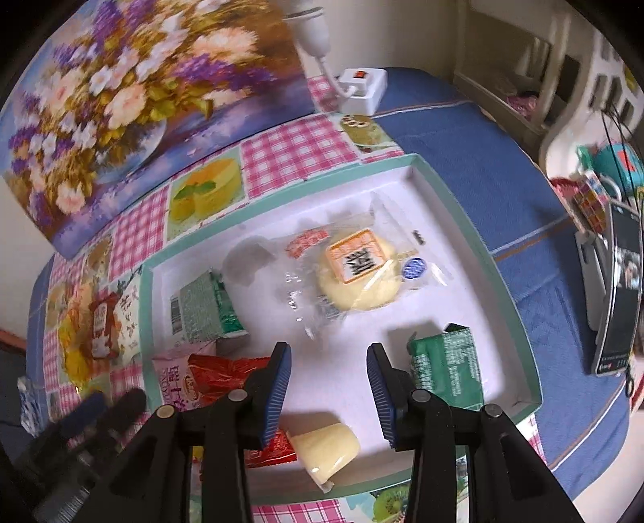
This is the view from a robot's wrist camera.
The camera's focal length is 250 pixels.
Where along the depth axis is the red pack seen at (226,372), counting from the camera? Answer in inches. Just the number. 5.6
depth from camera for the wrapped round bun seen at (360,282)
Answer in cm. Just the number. 14.5
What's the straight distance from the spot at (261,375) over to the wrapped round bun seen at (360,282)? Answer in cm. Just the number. 8.1
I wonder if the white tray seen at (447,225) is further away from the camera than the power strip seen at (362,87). No.
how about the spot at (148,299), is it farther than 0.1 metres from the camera Yes.
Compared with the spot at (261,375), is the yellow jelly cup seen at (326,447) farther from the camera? Yes.
